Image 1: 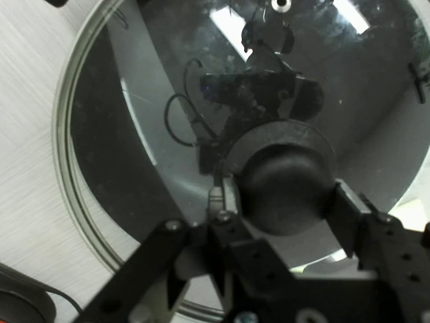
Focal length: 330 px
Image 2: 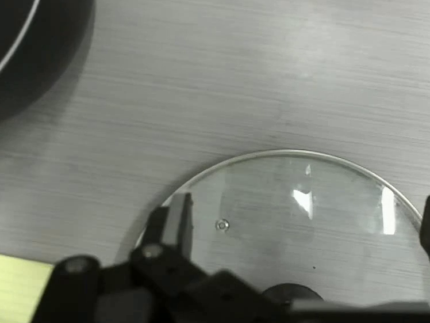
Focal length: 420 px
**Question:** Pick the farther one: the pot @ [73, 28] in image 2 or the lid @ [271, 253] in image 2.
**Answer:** the lid

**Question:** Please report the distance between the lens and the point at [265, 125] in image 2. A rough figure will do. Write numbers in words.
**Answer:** thirty-two centimetres

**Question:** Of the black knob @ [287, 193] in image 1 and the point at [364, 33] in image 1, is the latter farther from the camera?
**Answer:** yep

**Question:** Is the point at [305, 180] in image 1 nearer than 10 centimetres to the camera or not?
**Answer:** nope

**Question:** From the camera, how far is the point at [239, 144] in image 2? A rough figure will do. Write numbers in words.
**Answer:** thirty-two centimetres

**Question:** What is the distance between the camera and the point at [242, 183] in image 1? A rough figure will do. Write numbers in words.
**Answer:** sixteen centimetres

